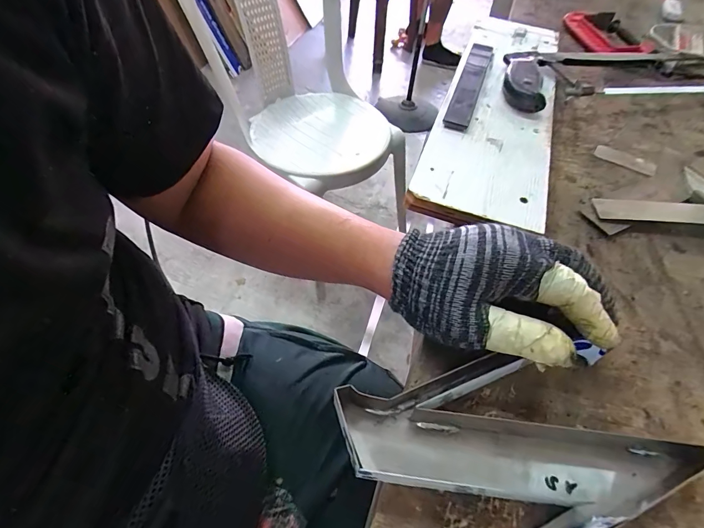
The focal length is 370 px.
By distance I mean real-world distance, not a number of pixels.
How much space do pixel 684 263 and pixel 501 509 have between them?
27.3 centimetres

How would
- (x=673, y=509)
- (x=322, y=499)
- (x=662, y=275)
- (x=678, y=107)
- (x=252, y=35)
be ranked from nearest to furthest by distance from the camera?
(x=673, y=509), (x=662, y=275), (x=322, y=499), (x=678, y=107), (x=252, y=35)

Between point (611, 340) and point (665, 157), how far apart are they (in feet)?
1.006

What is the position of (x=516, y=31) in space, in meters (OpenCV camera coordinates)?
(0.252, -0.356, 0.570)

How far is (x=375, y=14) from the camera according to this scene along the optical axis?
2078 millimetres

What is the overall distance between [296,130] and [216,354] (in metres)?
0.857

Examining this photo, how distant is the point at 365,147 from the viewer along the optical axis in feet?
3.240

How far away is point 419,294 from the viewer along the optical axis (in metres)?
0.248

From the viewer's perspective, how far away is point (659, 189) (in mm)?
373

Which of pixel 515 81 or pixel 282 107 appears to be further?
pixel 282 107

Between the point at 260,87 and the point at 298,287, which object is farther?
the point at 298,287

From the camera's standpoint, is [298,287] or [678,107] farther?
[298,287]

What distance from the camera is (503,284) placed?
23.3cm

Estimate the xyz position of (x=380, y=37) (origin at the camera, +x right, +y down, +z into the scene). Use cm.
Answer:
(16.3, -129.0, 211.3)

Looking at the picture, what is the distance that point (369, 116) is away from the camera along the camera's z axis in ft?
3.519

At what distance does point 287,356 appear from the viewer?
1.300ft

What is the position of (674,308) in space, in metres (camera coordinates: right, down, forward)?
(0.256, 0.035, 0.295)

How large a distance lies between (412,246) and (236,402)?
0.217m

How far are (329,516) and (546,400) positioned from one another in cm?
23.5

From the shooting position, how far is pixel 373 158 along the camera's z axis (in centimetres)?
97.8

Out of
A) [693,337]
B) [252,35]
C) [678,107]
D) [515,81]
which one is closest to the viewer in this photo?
[693,337]

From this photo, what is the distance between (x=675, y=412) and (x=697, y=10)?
0.732m

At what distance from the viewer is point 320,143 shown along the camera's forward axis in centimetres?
103.3
